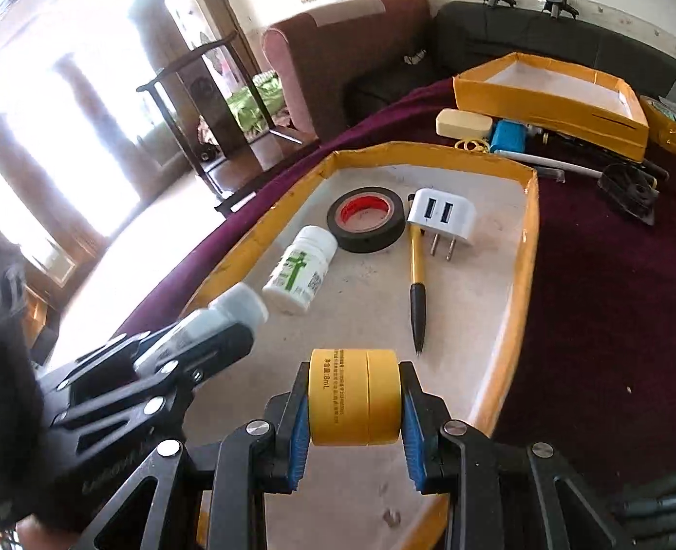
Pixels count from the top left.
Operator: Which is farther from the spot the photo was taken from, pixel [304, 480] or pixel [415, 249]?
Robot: Pixel [415, 249]
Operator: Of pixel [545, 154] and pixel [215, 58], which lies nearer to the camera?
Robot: Pixel [545, 154]
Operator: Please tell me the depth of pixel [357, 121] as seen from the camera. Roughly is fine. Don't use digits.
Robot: One hundred twenty-three centimetres
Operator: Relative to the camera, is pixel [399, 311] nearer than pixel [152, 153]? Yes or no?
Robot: Yes
